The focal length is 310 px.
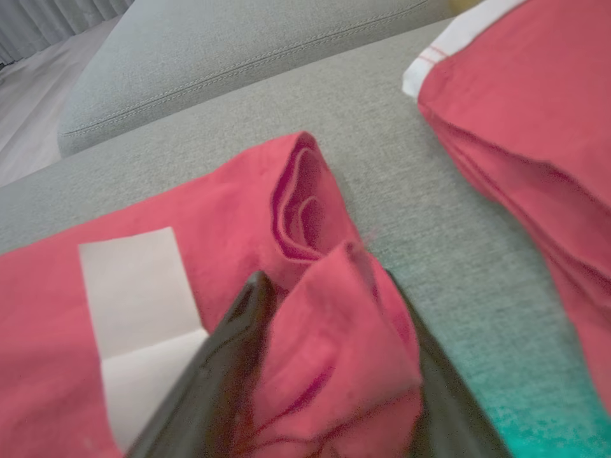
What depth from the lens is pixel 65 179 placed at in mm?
212

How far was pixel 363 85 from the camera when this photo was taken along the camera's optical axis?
18.5 cm

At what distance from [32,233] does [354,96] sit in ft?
0.624

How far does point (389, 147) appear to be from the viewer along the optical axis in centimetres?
13.6

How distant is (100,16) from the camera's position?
2817 millimetres

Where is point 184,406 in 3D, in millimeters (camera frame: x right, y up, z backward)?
(-25, -36, -61)

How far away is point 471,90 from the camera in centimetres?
10.2

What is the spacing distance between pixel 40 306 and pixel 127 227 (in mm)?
42

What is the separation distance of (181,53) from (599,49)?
42.7cm

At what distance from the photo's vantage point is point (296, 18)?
383 mm

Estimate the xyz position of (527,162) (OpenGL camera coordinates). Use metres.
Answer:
(0.056, 0.017, -0.078)

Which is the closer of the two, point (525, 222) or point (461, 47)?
point (525, 222)

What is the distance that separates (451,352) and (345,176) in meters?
0.078

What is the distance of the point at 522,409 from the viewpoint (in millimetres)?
65

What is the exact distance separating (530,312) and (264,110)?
0.173 meters

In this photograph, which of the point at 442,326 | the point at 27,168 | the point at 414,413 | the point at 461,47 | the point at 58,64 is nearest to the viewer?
the point at 414,413

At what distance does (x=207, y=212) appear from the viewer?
12.1 cm

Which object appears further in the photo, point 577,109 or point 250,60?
point 250,60

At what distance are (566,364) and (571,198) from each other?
0.128 feet

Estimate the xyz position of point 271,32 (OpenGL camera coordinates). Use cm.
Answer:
(-3.9, 22.9, -38.2)

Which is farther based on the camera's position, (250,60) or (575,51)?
(250,60)

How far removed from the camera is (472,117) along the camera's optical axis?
0.096m

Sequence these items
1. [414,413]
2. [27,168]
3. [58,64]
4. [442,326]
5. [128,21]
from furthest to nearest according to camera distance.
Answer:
[58,64]
[27,168]
[128,21]
[442,326]
[414,413]
